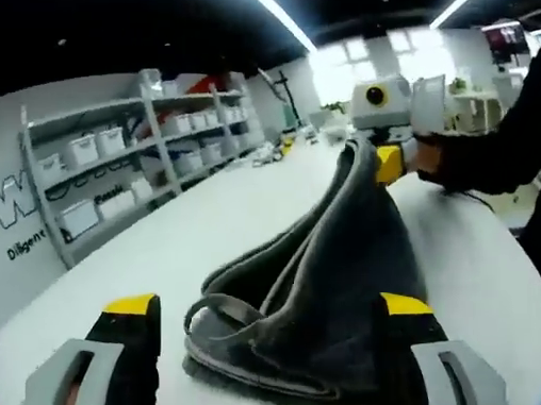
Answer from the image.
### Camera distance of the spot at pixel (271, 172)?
96.5 centimeters.

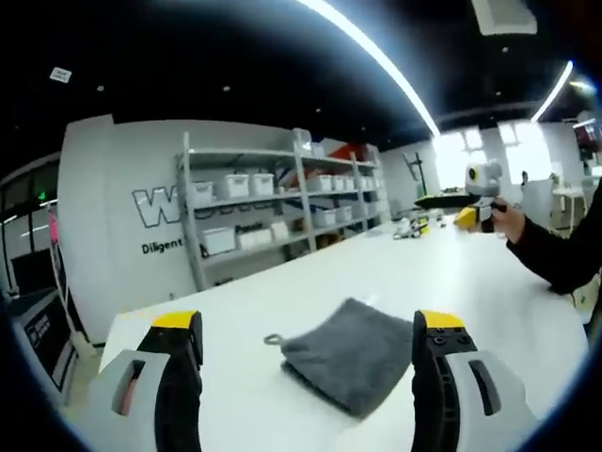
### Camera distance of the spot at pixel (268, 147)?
332.2 centimeters.

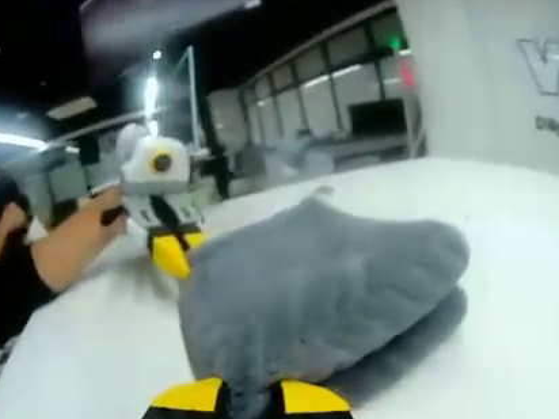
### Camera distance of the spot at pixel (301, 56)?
465.2 centimeters.

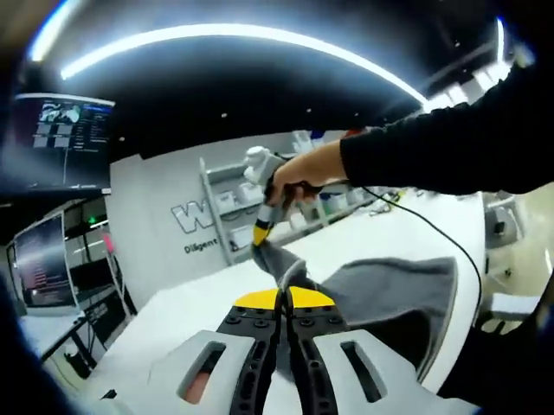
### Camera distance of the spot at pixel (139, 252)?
183.0 centimeters.

